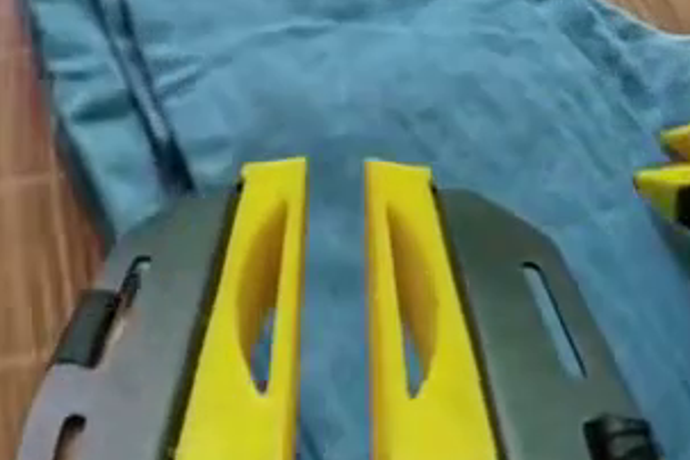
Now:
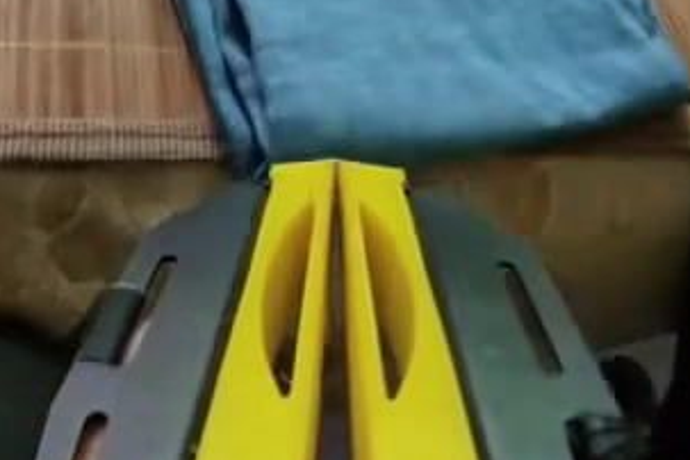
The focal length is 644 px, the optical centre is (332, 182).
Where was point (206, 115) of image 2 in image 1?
out of view
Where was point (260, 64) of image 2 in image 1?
out of view
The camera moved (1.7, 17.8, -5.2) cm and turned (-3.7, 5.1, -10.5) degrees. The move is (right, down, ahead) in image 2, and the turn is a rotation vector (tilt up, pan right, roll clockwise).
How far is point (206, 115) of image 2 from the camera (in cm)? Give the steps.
In image 1: out of view, so can't triangulate
Depth by eye: about 21.3 cm
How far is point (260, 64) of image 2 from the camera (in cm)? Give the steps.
In image 1: out of view, so can't triangulate
Depth by eye: about 20.2 cm
